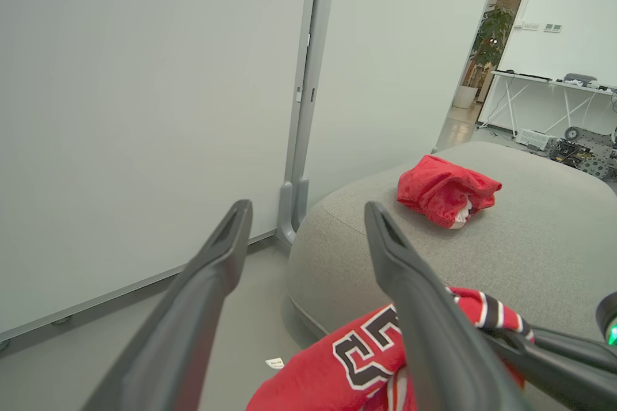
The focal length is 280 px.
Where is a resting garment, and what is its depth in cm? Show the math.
Pixel: (442, 189)
Edge pixels: (434, 223), (457, 165)
Span in the image = sqrt((457 - 434)^2 + (223 - 165)^2) = 62 px
True span: about 9.3 cm
Depth = focal length * true span / span in the image = 280 * 9.3 / 62 = 42.0 cm
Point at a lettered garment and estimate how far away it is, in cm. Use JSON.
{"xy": [356, 354], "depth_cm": 15.3}
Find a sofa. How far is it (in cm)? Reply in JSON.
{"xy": [534, 238], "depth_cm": 44.9}
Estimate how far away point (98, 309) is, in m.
0.62
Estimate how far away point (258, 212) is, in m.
0.78
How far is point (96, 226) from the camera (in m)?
0.51
